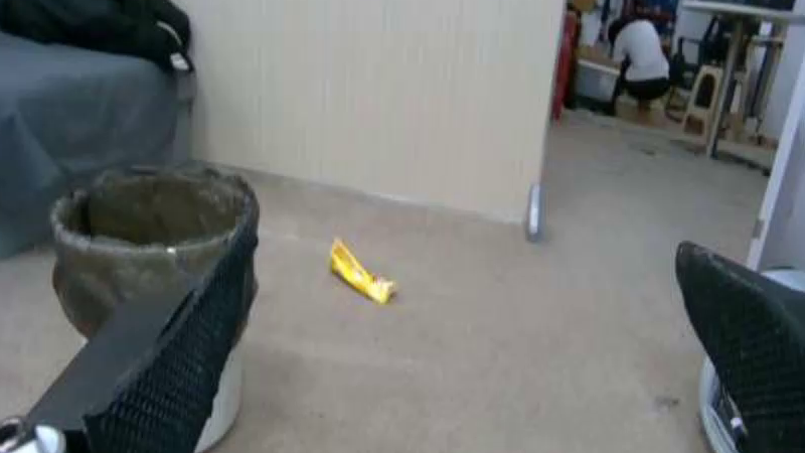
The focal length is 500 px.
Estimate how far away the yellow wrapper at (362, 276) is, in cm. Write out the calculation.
Actual size ≈ 18.0 cm
Opposite edges: (331, 251), (389, 297)
Apparent size = √((389 − 331)² + (297 − 251)²) = 74 px
Depth = focal length × actual size / apparent size = 500 × 18.0 / 74 = 121.6 cm
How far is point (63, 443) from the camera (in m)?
0.061
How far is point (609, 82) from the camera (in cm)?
425.8
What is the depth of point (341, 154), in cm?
170.7
